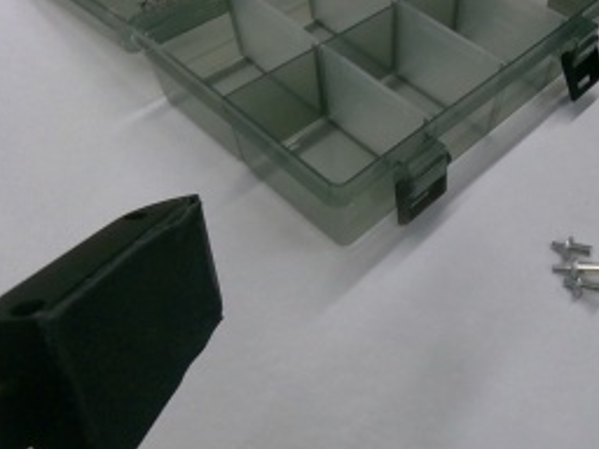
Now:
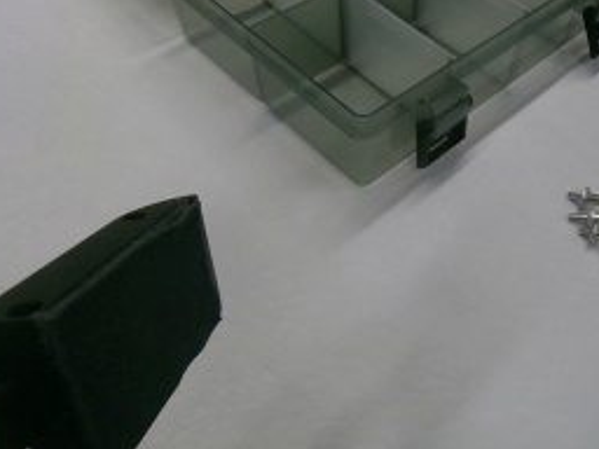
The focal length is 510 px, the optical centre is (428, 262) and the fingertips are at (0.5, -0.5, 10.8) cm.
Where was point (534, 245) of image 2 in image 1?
[519, 299]
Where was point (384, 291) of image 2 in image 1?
[368, 354]
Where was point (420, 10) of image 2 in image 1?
[399, 60]
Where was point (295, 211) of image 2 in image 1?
[277, 274]
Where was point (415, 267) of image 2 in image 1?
[399, 328]
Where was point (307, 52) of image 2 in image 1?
[285, 110]
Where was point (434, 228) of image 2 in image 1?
[417, 285]
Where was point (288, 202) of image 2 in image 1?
[270, 265]
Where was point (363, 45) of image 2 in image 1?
[342, 102]
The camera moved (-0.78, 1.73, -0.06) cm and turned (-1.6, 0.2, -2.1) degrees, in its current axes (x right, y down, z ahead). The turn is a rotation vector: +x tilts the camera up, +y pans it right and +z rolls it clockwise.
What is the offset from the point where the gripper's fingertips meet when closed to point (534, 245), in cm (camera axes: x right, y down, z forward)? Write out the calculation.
In image 1: (519, 299)
Lens distortion: small
Corrected for the turn = (519, 299) rotated by (1.6, -0.2, 2.1) degrees = (516, 288)
Parallax in y = 288 - 245 = 43 px
Pixels from centre = 288 - 262 = 26 px
Depth = (focal length * move down - pixels from centre * move ahead) / parallax = (510 * 1.73 - 26 * (-0.06)) / 43 = (882.3 - (-1.56)) / 43 = 883.86 / 43 = 20.6 cm
Right of the camera = (x - centre x) * depth / focal length = (534 - 428) * 20.6 / 510 = 4.3 cm
Down from the camera = (y - centre y) * depth / focal length = (245 - 262) * 20.6 / 510 = -0.7 cm
From the fingertips = (right, down, depth) - fingertips = (4.3, -0.7, 20.6) - (0.5, -0.5, 10.8) = (3.8, -0.2, 9.8) cm
Would the fingertips close on that exact spot? no
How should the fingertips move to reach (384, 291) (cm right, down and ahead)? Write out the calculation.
In image 1: (368, 354)
Lens distortion: small
Corrected for the turn = (368, 354) rotated by (1.6, -0.2, 2.1) degrees = (363, 337)
Parallax in y = 337 - 291 = 46 px
Pixels from centre = 337 - 262 = 75 px
Depth = (focal length * move down - pixels from centre * move ahead) / parallax = (510 * 1.73 - 75 * (-0.06)) / 46 = (882.3 - (-4.5)) / 46 = 886.8 / 46 = 19.3 cm
Right of the camera = (x - centre x) * depth / focal length = (384 - 428) * 19.3 / 510 = -1.7 cm
Down from the camera = (y - centre y) * depth / focal length = (291 - 262) * 19.3 / 510 = 1.1 cm
From the fingertips = (right, down, depth) - fingertips = (-1.7, 1.1, 19.3) - (0.5, -0.5, 10.8) = (-2.2, 1.6, 8.5) cm
Would the fingertips close on that exact spot? no
